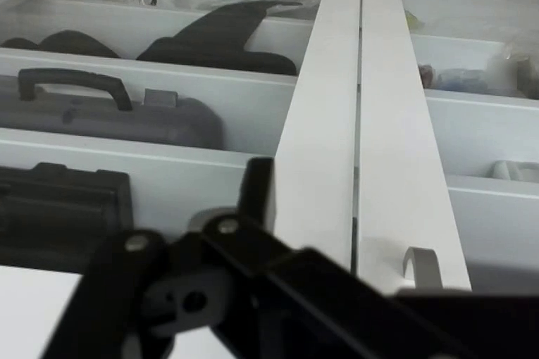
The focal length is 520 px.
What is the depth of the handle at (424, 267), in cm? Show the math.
Physical size ≈ 2.0 cm
Endpoints: (403, 267), (438, 267)
Size in the image = 438 − 403 = 35 px
Depth = focal length × physical size / size in the image = 520 × 2.0 / 35 = 29.7 cm
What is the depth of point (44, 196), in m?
0.470
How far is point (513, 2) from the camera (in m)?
1.249
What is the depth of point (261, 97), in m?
0.687
